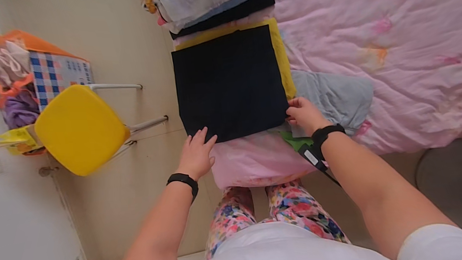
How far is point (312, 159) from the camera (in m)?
0.45
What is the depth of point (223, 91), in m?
0.56
